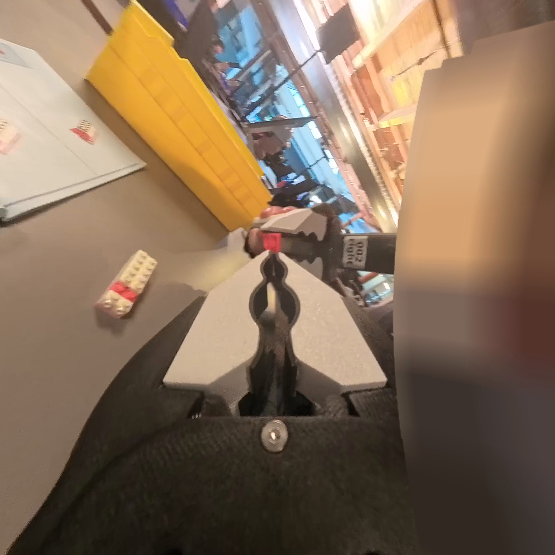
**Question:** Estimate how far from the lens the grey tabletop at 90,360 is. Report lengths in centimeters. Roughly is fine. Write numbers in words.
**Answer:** Twelve centimetres.

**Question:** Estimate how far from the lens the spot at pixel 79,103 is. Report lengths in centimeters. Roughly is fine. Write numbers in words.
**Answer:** Twenty-four centimetres.

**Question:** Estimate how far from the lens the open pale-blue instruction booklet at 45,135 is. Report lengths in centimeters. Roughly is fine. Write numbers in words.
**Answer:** Eighteen centimetres.

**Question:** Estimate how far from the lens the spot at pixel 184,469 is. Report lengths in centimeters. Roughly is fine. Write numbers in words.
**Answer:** Five centimetres.

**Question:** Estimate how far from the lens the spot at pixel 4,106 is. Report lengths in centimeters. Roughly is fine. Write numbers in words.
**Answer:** Sixteen centimetres.

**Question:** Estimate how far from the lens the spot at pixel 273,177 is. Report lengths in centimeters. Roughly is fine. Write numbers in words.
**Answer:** Two hundred twenty-three centimetres.

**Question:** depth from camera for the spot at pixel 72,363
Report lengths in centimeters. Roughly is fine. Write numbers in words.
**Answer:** Twelve centimetres.

